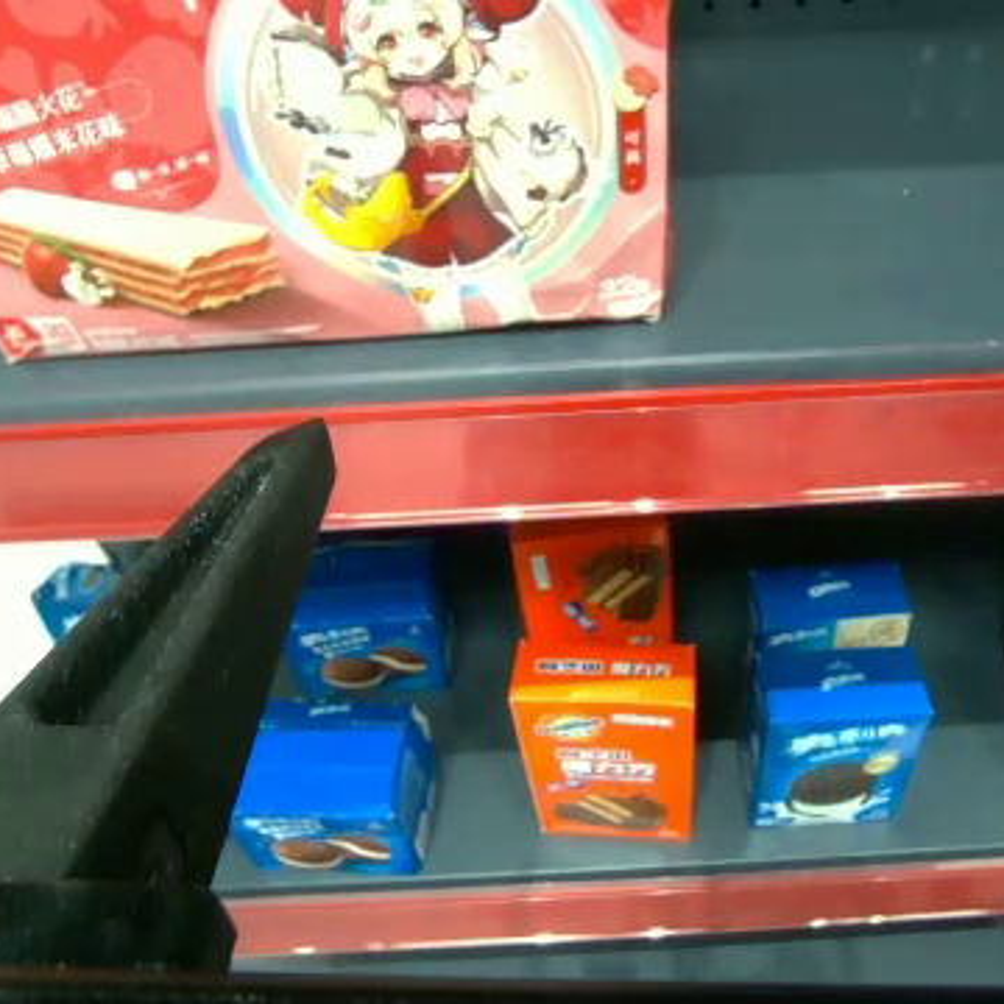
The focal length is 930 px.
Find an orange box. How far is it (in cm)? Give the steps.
Location: (598, 698)
Opposite edges: (520, 737), (693, 743)
Apparent span = sqrt((693 - 520)^2 + (743 - 737)^2) = 173 px
Physical span ≈ 9.8 cm
Depth = focal length * physical span / apparent span = 930 * 9.8 / 173 = 52.7 cm
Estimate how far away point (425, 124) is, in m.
0.254
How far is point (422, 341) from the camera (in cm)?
30.9
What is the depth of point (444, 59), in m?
0.241
